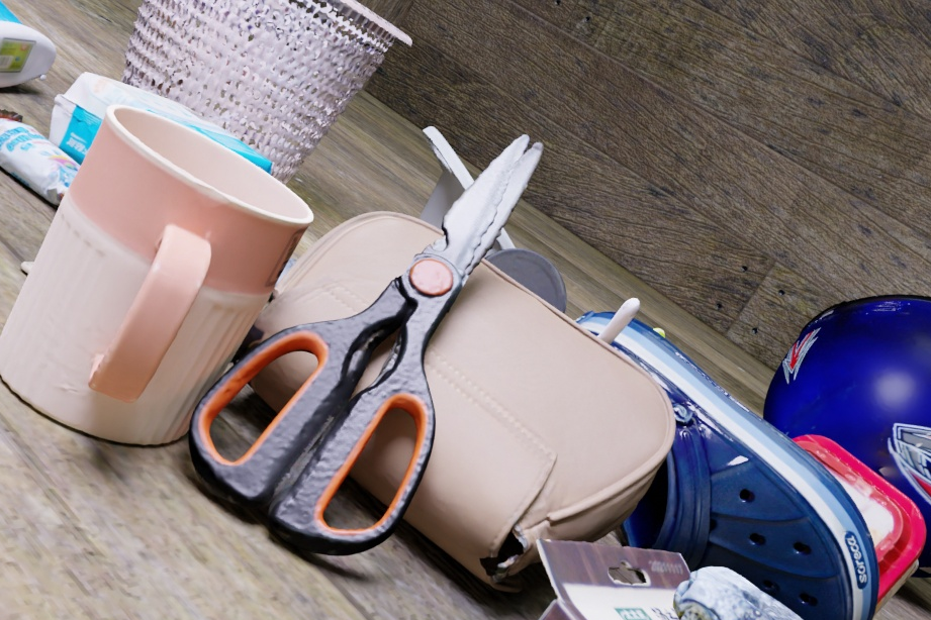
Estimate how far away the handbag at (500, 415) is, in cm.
45.9
